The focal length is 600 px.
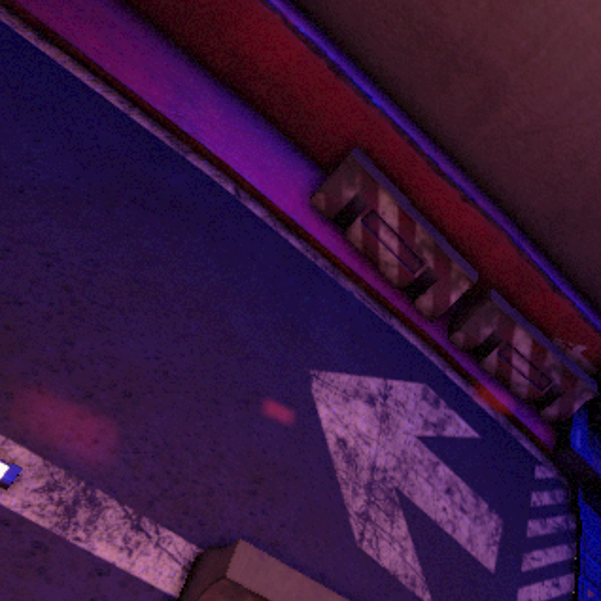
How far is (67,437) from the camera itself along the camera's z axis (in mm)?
4879

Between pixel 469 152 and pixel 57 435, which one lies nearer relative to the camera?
pixel 57 435

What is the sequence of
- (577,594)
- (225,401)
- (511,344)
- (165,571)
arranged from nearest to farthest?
1. (165,571)
2. (225,401)
3. (577,594)
4. (511,344)

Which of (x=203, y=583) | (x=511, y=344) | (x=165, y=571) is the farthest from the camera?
(x=511, y=344)

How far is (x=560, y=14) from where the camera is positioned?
821 cm

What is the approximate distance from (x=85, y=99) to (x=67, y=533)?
16.6ft

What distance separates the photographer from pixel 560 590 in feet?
23.5

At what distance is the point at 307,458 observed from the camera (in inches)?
242

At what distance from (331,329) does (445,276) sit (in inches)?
82.0

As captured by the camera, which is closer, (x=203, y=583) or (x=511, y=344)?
(x=203, y=583)

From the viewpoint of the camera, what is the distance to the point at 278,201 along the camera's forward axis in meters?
8.45

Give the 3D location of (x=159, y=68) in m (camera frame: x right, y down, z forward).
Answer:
(-1.72, -2.83, 8.63)

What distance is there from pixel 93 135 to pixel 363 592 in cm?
564

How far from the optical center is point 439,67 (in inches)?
354

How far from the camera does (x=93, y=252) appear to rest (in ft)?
20.5

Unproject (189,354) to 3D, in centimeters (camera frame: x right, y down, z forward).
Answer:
(-106, 58, 612)

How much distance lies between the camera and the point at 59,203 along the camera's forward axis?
21.0ft

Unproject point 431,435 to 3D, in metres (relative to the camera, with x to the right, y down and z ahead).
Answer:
(1.72, 1.79, 7.58)

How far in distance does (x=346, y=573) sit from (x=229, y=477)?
1.49 m

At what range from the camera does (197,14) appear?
8.95 m

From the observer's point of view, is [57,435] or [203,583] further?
[57,435]

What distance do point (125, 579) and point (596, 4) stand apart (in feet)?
27.9

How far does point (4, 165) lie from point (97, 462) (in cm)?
306
